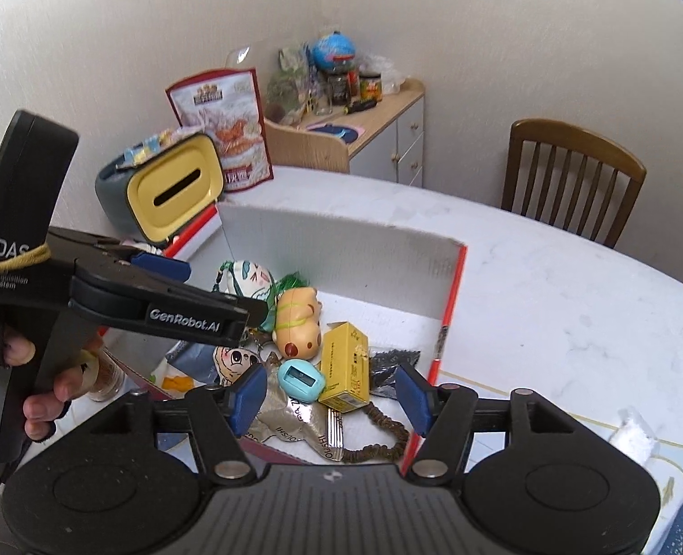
### What depth would a depth sensor at the camera report for point 422,400 in mm?
about 93 mm

### what is distance of point 249,238 to the camera
Measure in mm.
about 381 mm

### How long would a straight line from point 107,145 to point 309,90 be in mm?
about 524 mm

### Check if point 465,330 is closer to camera than point 309,90.
yes

### How far does the camera sit from point 107,145 in mm?
about 479 mm

### the depth at point 298,81 in mm?
about 752 mm

